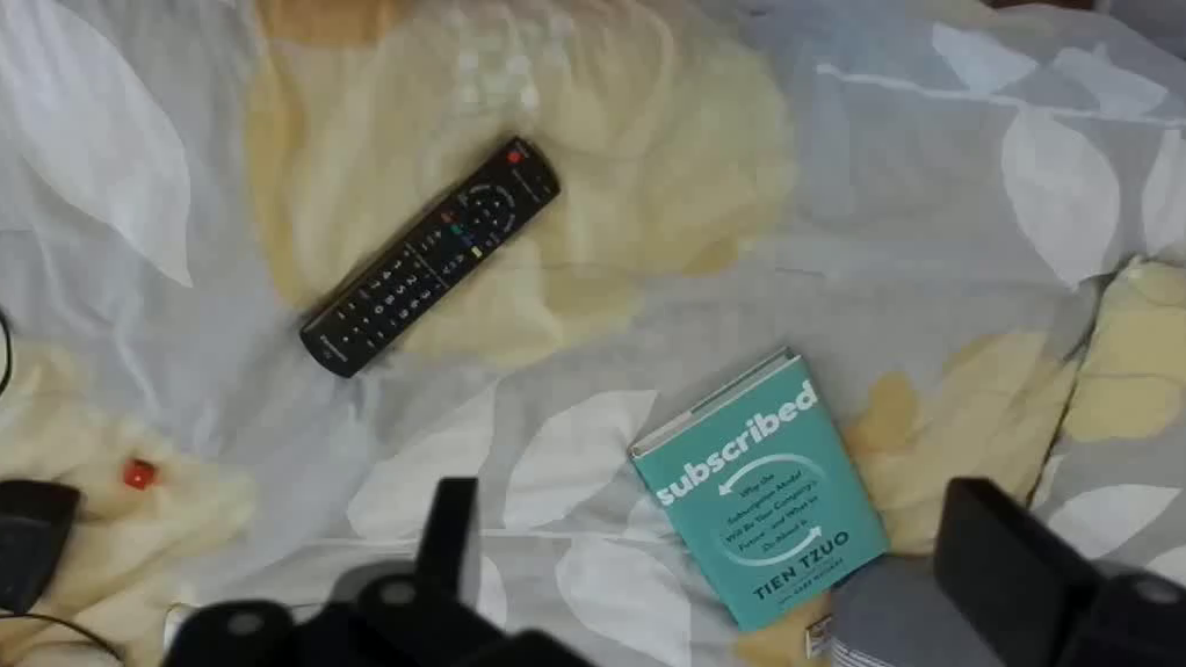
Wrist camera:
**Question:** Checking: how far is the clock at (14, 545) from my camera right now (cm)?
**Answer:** 59.9 centimeters

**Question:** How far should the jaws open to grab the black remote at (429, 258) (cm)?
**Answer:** 5.3 centimeters

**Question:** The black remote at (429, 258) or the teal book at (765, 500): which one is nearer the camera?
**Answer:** the black remote

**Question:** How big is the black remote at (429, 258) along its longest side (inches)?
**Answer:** 8.4 inches

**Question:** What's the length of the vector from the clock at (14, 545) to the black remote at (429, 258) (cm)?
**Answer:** 35.5 centimeters

